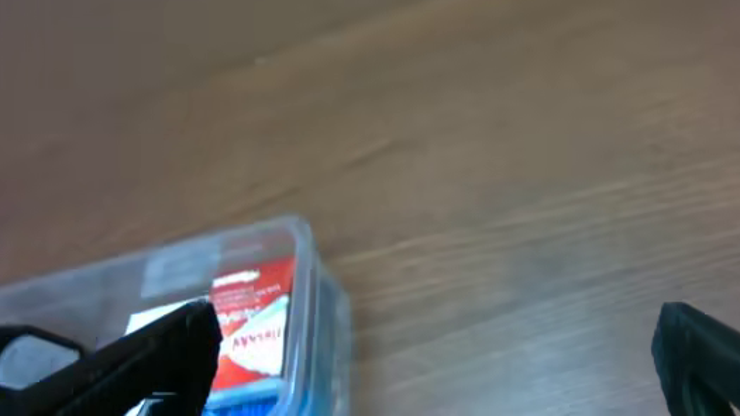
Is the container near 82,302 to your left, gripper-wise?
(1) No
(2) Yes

(2)

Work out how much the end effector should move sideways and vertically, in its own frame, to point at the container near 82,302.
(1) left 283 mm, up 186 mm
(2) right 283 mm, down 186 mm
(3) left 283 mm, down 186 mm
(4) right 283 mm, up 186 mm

(3)

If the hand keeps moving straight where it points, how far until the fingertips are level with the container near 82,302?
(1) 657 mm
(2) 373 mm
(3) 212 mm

(3)

